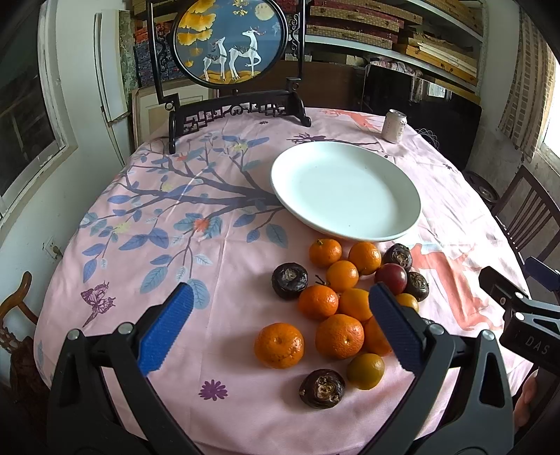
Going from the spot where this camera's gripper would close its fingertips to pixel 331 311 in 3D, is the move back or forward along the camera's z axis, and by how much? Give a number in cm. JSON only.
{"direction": "forward", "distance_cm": 5.6}

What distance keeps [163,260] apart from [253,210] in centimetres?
14.6

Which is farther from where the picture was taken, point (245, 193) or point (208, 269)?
point (245, 193)

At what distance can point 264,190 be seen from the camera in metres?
0.346

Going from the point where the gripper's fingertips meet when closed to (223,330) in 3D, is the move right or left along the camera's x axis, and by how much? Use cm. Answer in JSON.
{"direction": "left", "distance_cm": 5.7}

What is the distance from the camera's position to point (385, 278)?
0.208m

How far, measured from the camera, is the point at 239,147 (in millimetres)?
446

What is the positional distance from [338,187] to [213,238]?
21.6 centimetres

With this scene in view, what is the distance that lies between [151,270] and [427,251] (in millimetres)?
387

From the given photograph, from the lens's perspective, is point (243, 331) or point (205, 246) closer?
point (243, 331)

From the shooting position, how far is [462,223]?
11.93 inches

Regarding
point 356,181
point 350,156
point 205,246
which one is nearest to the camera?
point 205,246

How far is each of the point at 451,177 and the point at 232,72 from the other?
61.1 cm

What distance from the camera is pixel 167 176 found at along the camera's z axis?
0.383m

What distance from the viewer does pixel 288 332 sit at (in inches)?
6.65

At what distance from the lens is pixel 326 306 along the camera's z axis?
18.6cm

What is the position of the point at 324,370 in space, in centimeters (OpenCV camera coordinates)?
(4.0, 13.2, 15.5)

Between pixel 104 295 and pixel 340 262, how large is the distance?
30.1 centimetres

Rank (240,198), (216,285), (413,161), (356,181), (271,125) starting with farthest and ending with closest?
(271,125) → (413,161) → (356,181) → (240,198) → (216,285)

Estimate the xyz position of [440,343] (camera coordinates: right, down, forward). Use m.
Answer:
(0.059, 0.045, 0.053)

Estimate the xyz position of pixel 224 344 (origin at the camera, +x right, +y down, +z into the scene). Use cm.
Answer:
(-5.5, 12.1, 18.3)

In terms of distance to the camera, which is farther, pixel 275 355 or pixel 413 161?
pixel 413 161

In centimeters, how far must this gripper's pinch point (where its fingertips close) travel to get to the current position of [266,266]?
12.2

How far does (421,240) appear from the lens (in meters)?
0.279

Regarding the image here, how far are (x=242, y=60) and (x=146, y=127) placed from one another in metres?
1.083

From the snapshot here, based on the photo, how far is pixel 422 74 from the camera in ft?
3.162

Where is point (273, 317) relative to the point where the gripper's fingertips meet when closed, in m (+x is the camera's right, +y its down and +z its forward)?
(-0.007, 0.064, 0.075)
